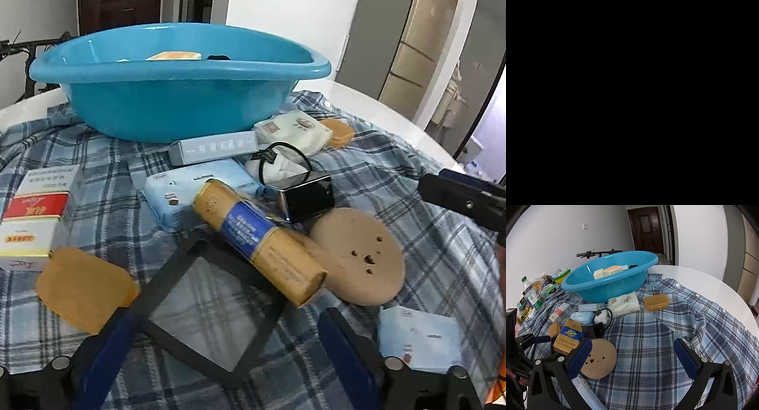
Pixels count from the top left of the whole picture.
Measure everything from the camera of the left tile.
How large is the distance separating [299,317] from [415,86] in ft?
6.67

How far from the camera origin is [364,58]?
1505 millimetres

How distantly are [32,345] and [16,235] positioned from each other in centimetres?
7.3

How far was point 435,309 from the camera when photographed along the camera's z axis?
0.536ft

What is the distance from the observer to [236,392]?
0.346 ft

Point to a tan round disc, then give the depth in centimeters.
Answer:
(362,256), 16.6 centimeters

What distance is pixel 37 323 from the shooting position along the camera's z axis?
10.2 centimetres

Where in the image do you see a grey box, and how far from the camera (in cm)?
[213,147], 19.2 cm

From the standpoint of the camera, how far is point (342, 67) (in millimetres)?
1725

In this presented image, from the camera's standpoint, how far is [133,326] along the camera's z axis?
0.320 ft

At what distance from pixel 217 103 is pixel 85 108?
121mm

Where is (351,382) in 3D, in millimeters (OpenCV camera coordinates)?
(37, 61, 70)

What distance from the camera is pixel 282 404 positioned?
0.10 meters

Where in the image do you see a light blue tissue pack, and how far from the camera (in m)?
(182,191), 0.167 m

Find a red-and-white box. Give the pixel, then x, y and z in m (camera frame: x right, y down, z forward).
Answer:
(34, 218), at (-0.147, 0.004, 0.127)

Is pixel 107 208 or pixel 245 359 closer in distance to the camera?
pixel 245 359

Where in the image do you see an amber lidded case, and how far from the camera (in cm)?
(85, 289), 11.1 cm

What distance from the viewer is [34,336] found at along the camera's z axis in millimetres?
95

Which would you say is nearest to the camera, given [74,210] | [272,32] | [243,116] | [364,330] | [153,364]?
[153,364]

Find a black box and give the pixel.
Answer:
(307,197)

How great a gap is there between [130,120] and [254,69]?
0.369 ft

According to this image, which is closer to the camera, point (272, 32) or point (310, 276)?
point (310, 276)

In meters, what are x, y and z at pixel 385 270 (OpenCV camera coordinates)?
(0.096, 0.043, 0.162)
